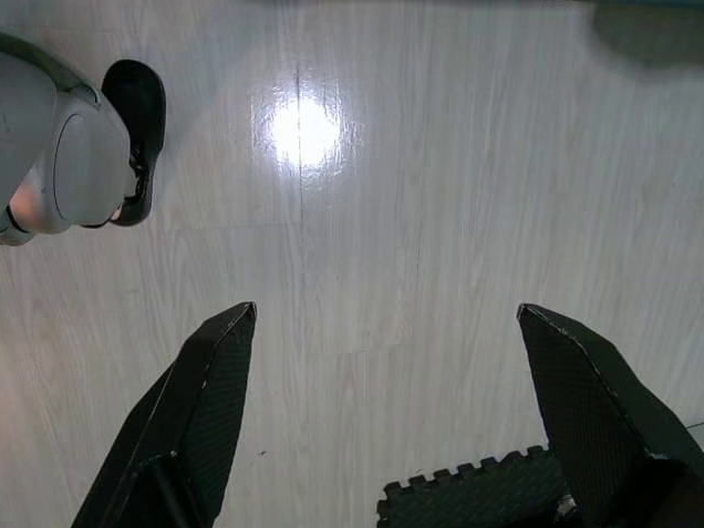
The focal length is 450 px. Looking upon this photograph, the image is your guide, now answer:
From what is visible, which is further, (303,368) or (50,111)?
(303,368)

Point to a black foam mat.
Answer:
(473, 496)

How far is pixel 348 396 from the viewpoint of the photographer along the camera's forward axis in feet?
2.337

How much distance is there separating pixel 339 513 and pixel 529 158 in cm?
65.1

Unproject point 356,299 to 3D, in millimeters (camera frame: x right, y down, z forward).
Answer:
(7, 52, 667)

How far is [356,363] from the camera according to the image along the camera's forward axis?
0.699m

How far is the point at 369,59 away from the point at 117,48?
29.3 cm

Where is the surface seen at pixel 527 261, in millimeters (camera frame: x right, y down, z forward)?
(271, -4, 693)

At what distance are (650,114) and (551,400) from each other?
73.3 cm

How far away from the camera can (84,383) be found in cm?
62.2

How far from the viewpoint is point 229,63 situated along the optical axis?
535 millimetres

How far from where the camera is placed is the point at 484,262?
68.3 cm

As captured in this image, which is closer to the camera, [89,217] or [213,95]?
[89,217]

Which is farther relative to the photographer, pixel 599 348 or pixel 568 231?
pixel 568 231

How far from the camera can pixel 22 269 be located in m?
0.563

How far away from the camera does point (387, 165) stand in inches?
24.03

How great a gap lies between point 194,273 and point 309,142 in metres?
0.234

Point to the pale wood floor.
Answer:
[441, 198]

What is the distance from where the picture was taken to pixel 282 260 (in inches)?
24.61
